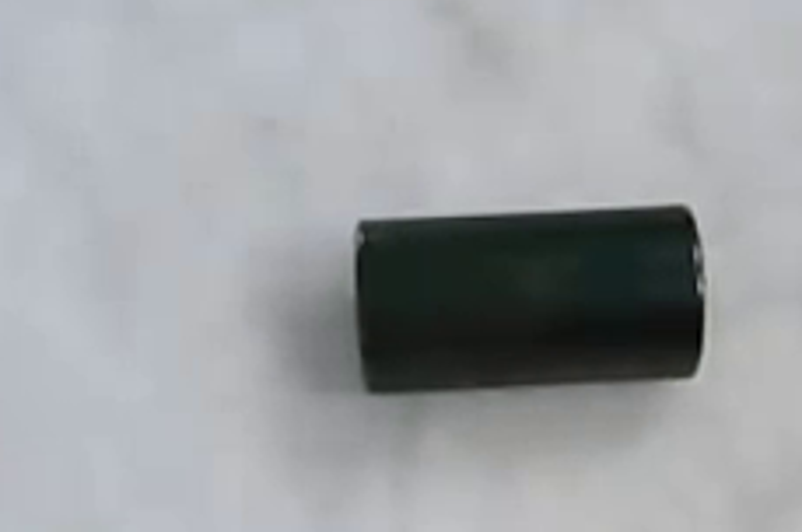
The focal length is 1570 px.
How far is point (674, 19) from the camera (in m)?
0.18
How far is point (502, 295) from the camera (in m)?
0.15
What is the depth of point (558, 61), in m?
0.18
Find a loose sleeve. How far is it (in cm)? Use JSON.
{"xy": [534, 299], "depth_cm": 15.2}
